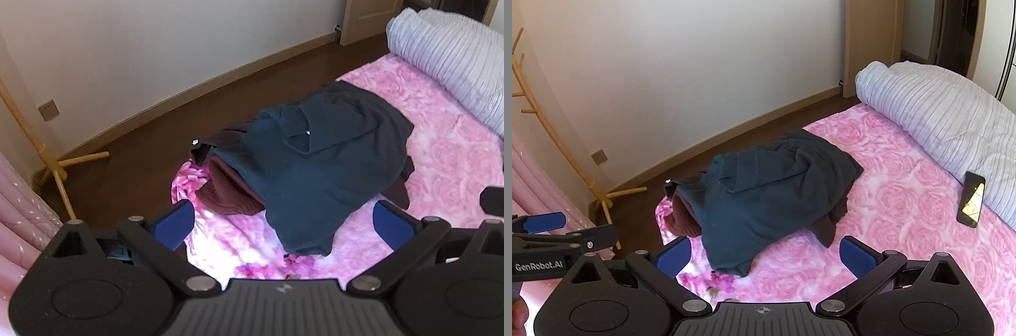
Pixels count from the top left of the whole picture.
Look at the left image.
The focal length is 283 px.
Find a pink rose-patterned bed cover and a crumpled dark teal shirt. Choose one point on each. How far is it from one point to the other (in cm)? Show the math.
Pink rose-patterned bed cover: pixel (460, 157), depth ≈ 63.8 cm
Crumpled dark teal shirt: pixel (320, 153), depth ≈ 48.5 cm
Gap in the image plane ≈ 39.9 cm
Depth gap = 63.8 - 48.5 = 15.3 cm
Distance = √(gap in the image plane² + depth gap²) = √(39.9² + 15.3²) = 42.7 cm
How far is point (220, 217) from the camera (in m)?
0.476
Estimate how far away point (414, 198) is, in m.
0.546
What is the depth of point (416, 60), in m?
0.846
